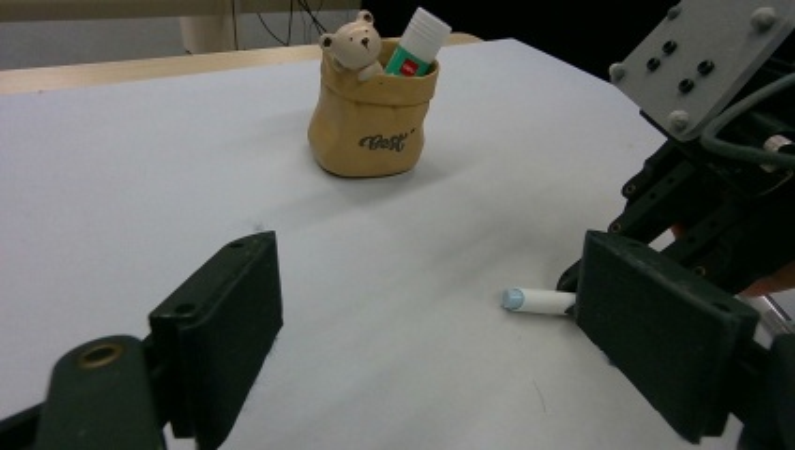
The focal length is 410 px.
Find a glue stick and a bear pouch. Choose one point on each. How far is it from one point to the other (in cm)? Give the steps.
Glue stick: pixel (426, 32), depth: about 25.1 cm
Bear pouch: pixel (366, 135), depth: about 26.1 cm
Difference across the image: about 7.3 cm
Depth difference = 26.1 - 25.1 = 1.0 cm
Distance = sqrt(difference across the image^2 + depth difference^2) = sqrt(7.3^2 + 1.0^2) = 7.4 cm
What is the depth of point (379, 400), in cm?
17.1
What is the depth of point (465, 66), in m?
0.513
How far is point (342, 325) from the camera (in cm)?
19.6
